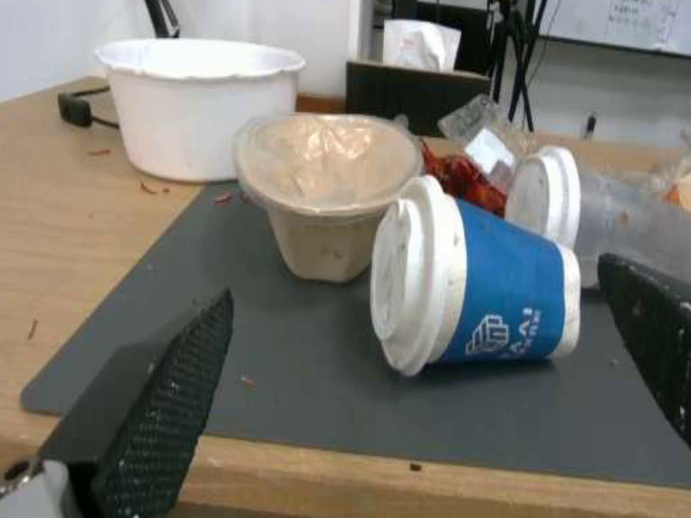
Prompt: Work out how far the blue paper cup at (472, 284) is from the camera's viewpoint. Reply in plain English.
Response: Relative to the camera, the blue paper cup at (472, 284) sits at a depth of 23.4 cm.

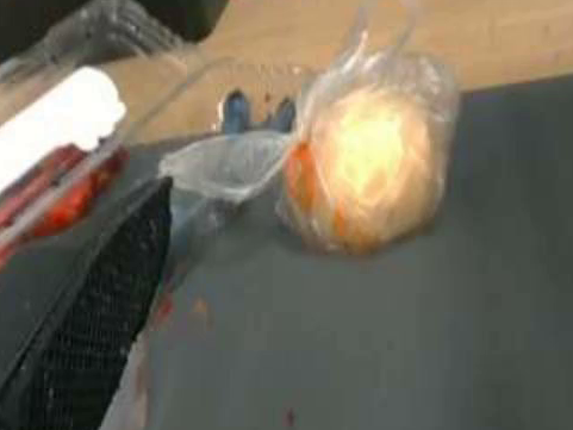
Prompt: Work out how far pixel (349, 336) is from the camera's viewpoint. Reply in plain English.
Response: Relative to the camera, pixel (349, 336) sits at a depth of 26.1 cm.

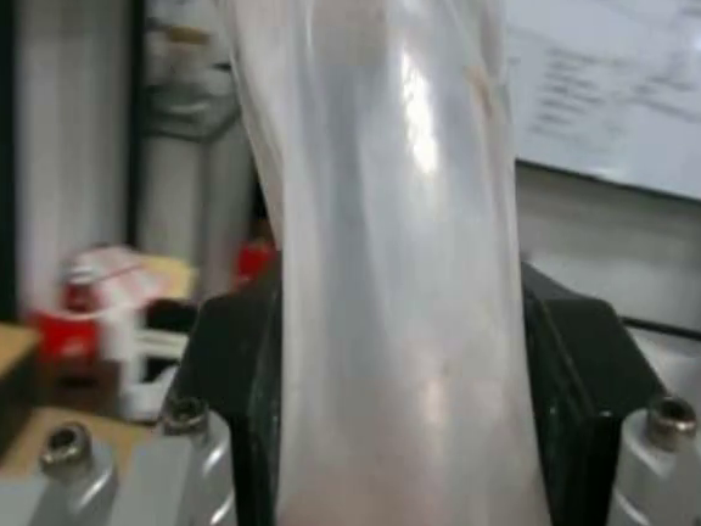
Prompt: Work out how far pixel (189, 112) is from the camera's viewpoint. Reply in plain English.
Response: Relative to the camera, pixel (189, 112) sits at a depth of 164.8 cm.

